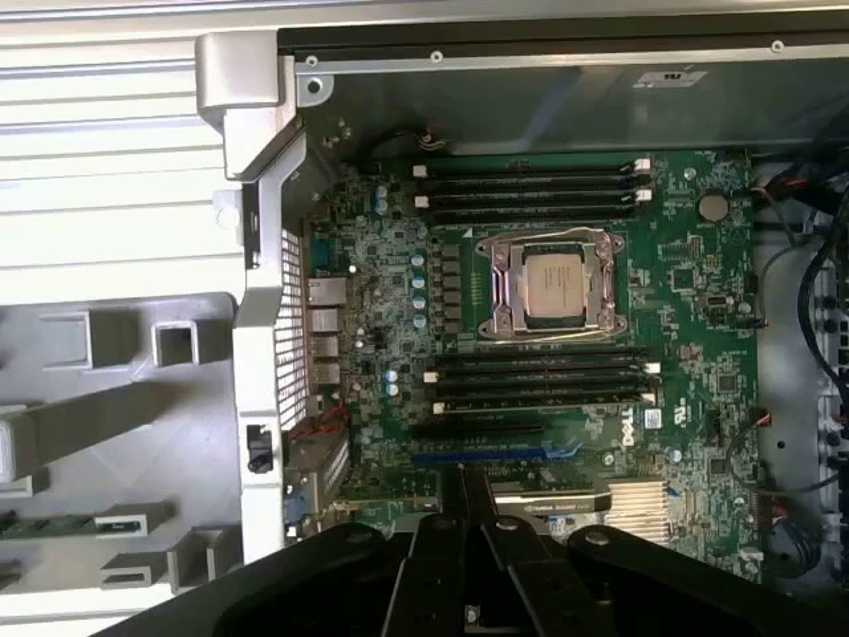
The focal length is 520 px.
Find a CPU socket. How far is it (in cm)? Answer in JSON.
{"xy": [552, 275], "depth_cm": 35.1}
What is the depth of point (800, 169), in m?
0.345
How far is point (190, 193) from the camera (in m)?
0.379
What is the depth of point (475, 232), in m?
0.358
